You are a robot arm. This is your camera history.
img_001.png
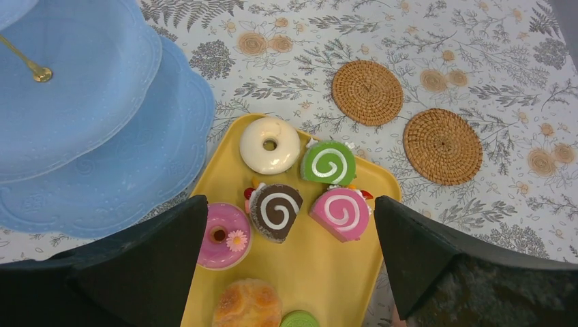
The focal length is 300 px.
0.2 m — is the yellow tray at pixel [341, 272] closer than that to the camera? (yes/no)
no
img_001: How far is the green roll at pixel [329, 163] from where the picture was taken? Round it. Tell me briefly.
0.32 m from the camera.
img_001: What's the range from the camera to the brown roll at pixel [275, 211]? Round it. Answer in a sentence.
It's roughly 0.30 m from the lens.
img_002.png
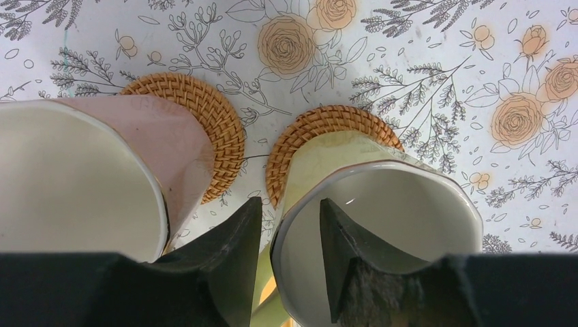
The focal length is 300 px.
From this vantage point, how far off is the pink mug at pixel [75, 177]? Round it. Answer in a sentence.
The camera is 0.15 m from the pink mug at pixel [75, 177].
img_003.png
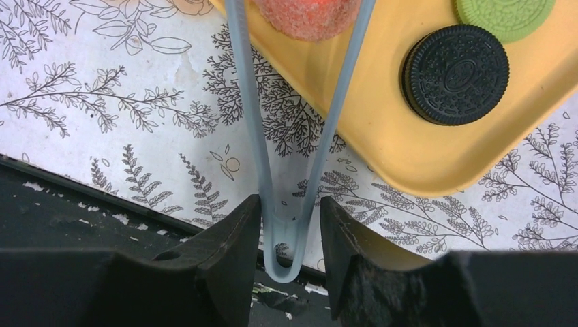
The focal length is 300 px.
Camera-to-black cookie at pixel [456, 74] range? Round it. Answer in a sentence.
The depth is 0.13 m.
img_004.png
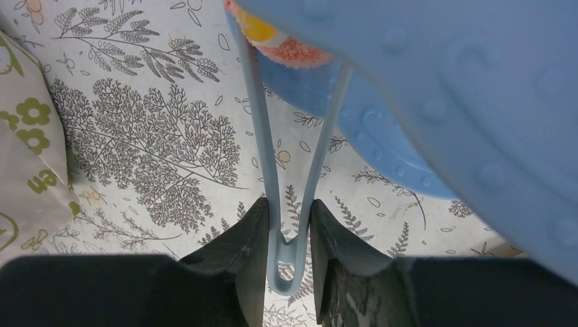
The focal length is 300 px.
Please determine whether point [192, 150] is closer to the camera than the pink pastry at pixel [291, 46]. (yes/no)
no
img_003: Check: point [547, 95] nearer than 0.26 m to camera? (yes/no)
yes
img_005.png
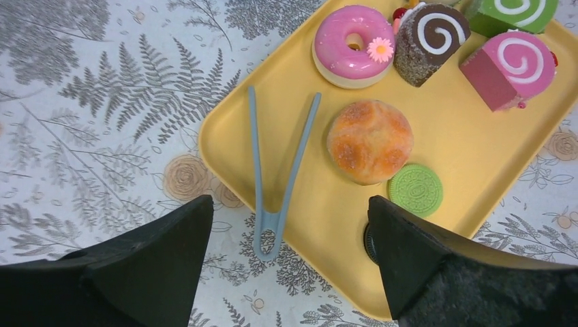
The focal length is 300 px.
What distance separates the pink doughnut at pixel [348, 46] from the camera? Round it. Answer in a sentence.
It's about 0.23 m away.
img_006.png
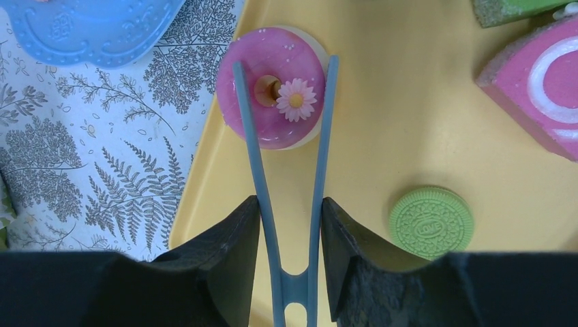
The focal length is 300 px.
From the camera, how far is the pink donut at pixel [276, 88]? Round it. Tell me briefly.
Roughly 0.16 m from the viewpoint.
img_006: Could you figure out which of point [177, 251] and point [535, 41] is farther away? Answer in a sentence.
Point [535, 41] sits farther back.
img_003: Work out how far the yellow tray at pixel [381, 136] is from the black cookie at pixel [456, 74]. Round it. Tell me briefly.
Somewhere around 0.04 m.
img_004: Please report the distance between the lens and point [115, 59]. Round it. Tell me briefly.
Approximately 0.18 m.
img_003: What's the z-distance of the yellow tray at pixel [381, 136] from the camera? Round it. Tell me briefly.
About 0.15 m from the camera.
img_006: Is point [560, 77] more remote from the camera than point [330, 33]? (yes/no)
no
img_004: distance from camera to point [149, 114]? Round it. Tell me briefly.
Estimated at 0.19 m.
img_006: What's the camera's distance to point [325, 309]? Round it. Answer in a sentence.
I'd estimate 0.21 m.
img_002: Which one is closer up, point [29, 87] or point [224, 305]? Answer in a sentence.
I'd say point [224, 305].
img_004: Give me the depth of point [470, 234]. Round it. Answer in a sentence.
Its depth is about 0.17 m.
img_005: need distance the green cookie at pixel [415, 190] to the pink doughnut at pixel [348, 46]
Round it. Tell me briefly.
About 0.13 m.
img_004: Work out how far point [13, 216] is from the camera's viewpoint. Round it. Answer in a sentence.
The camera is 0.17 m from point [13, 216].
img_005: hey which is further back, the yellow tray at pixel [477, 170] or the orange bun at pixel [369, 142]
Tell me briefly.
Looks like the yellow tray.
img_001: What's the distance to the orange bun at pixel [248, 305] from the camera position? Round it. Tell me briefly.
0.27 m from the camera.
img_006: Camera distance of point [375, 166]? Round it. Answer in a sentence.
It's 0.18 m away.
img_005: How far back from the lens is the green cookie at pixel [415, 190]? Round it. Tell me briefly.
0.24 m.
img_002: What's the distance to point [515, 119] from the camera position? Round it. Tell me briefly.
Maybe 0.22 m.
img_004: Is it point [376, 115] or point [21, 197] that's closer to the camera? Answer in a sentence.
Point [376, 115] is closer to the camera.
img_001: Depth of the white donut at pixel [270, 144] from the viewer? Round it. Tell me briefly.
About 0.36 m from the camera.
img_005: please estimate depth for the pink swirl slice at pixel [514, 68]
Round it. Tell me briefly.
0.23 m.
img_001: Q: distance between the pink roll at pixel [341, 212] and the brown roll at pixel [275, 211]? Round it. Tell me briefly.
Roughly 0.07 m in a straight line.
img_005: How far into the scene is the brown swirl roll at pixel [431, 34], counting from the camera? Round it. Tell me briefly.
About 0.23 m.
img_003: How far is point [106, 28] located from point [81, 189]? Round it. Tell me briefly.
Around 0.09 m.
